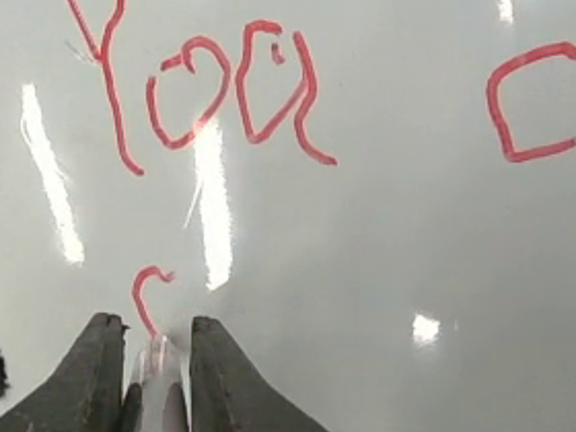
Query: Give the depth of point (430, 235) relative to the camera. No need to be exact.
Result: 19 centimeters, roughly.
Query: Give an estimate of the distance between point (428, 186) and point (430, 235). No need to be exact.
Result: I'd say 1 centimeter.
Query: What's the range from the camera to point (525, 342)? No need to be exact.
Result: Around 19 centimeters.
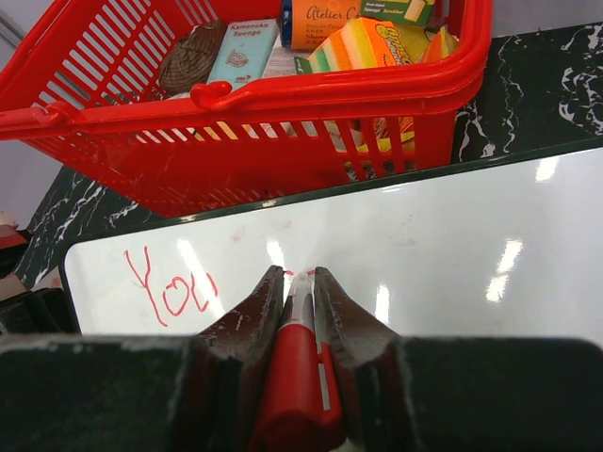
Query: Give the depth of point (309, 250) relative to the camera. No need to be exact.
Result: 22 centimeters, roughly.
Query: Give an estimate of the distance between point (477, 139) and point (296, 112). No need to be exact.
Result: I'd say 29 centimeters.
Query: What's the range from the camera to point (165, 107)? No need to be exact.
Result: Around 24 centimeters.
